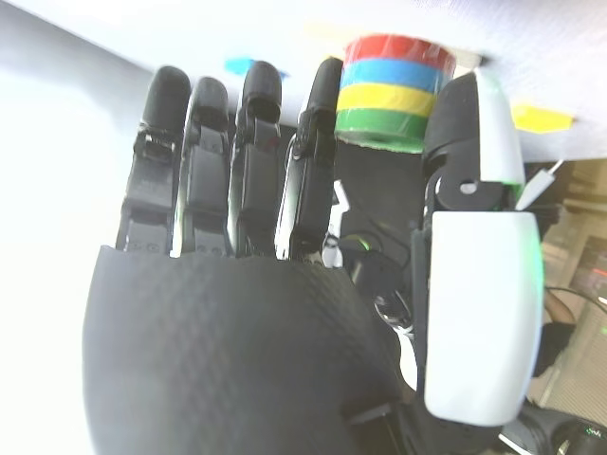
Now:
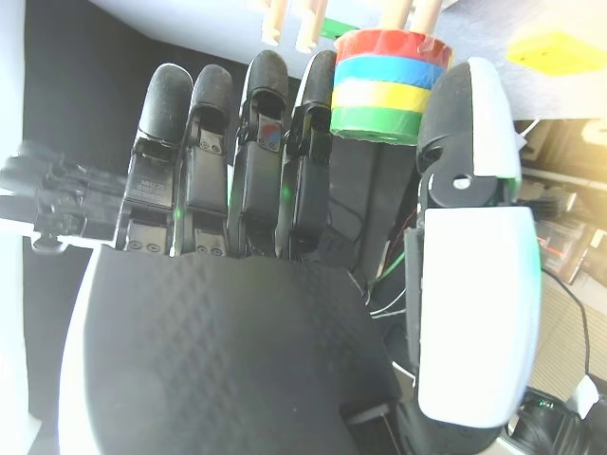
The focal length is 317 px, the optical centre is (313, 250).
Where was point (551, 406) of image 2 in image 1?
[597, 433]
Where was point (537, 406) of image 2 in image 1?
[584, 433]
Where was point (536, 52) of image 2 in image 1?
[518, 118]
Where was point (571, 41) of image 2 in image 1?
[541, 110]
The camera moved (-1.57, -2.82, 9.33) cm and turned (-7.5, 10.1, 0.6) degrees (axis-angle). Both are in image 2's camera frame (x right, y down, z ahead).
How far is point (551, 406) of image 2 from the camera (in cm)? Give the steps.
In image 1: (597, 433)
Lens distortion: too large to triangulate
Depth by eye ≈ 47.6 cm
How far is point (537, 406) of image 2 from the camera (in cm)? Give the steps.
In image 1: (584, 433)
Lens distortion: too large to triangulate
Depth by eye ≈ 48.5 cm
